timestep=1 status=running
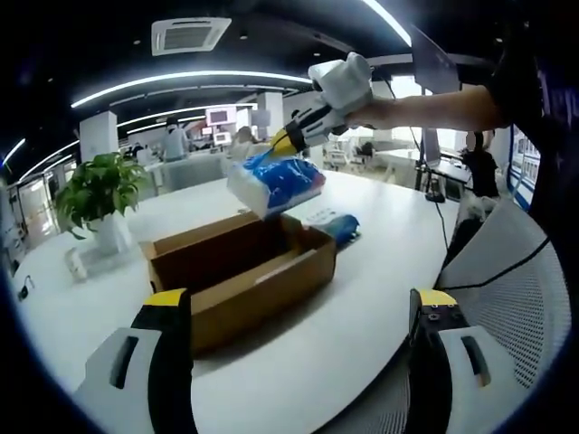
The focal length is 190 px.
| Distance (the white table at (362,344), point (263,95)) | 6.991 m |
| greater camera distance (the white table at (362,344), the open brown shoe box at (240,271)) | the open brown shoe box |
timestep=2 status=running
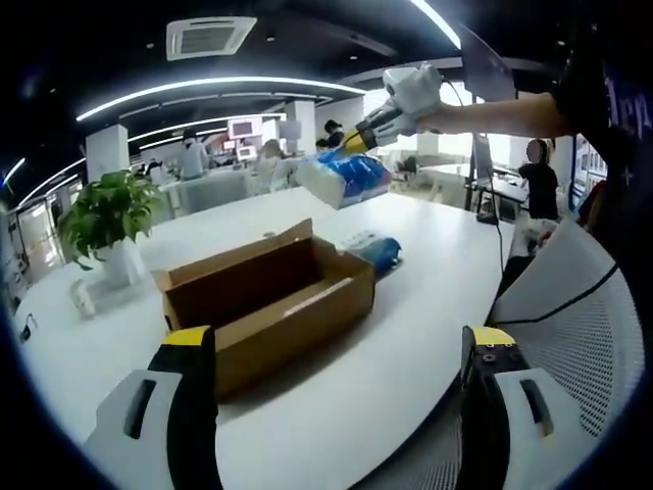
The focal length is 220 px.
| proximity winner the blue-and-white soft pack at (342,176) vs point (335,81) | the blue-and-white soft pack at (342,176) |
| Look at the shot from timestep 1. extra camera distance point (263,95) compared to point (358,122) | 5.443 m |
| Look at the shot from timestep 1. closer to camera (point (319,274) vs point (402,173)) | point (319,274) |
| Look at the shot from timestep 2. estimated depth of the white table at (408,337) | 0.281 m |
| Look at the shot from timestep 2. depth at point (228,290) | 0.312 m |
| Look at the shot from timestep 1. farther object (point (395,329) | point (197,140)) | point (197,140) |
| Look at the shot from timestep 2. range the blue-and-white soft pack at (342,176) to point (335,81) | 5.481 m |
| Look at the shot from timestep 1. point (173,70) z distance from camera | 2.677 m |
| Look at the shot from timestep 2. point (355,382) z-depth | 0.221 m |
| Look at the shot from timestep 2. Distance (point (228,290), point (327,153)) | 0.268 m |
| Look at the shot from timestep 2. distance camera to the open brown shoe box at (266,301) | 0.362 m |
